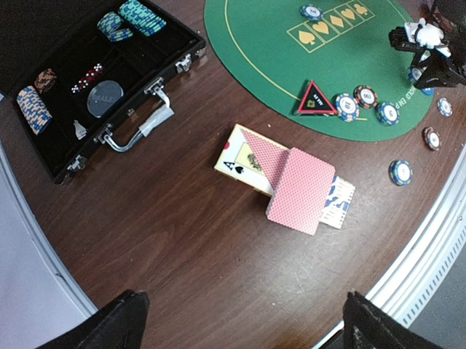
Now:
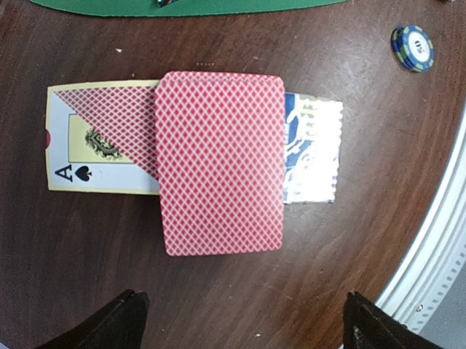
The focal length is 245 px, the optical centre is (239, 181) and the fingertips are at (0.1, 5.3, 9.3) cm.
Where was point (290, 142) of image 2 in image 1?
[329, 194]
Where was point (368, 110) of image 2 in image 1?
[367, 196]
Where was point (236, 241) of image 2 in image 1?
[297, 224]
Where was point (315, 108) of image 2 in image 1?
[343, 184]
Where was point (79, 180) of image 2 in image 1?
[235, 171]
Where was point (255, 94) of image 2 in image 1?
[324, 170]
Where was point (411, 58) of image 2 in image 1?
[397, 177]
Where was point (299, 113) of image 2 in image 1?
[336, 184]
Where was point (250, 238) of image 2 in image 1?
[303, 225]
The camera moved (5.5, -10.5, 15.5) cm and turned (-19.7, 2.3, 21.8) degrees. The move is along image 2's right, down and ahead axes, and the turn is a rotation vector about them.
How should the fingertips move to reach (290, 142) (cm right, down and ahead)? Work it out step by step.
In image 1: (329, 194)
Lens distortion: small
Corrected for the turn = (329, 194) rotated by (19.7, -2.3, -21.8) degrees = (305, 75)
Disparity in y = 75 - 142 = -67 px
Pixels from centre = 75 - 181 = -106 px
Depth = (focal length · move down - pixels from centre · move ahead) / disparity = (245 · (-10.5) - (-106) · 15.5) / (-67) = (-2572.5 - (-1643)) / (-67) = -929.5 / (-67) = 13.9 cm
Right of the camera = (x - centre x) · depth / focal length = (290 - 239) · 13.9 / 245 = 2.9 cm
Down from the camera = (y - centre y) · depth / focal length = (142 - 181) · 13.9 / 245 = -2.2 cm
From the fingertips = (right, down, depth) - fingertips = (2.9, -2.2, 13.9) - (0.1, 5.3, 9.3) = (2.8, -7.5, 4.6) cm
Between the fingers? no
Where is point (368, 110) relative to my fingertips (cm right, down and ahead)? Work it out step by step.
In image 1: (367, 196)
Lens distortion: significant, but it mostly cancels in the depth
Corrected for the turn = (367, 196) rotated by (19.7, -2.3, -21.8) degrees = (343, 62)
Disparity in y = 62 - 110 = -48 px
Pixels from centre = 62 - 181 = -119 px
Depth = (focal length · move down - pixels from centre · move ahead) / disparity = (245 · (-10.5) - (-119) · 15.5) / (-48) = (-2572.5 - (-1844.5)) / (-48) = -728 / (-48) = 15.2 cm
Right of the camera ≈ 9.2 cm
Down from the camera ≈ -5.1 cm
From the fingertips = (right, down, depth) - fingertips = (9.2, -5.1, 15.2) - (0.1, 5.3, 9.3) = (9.1, -10.4, 5.9) cm
Between the fingers? no
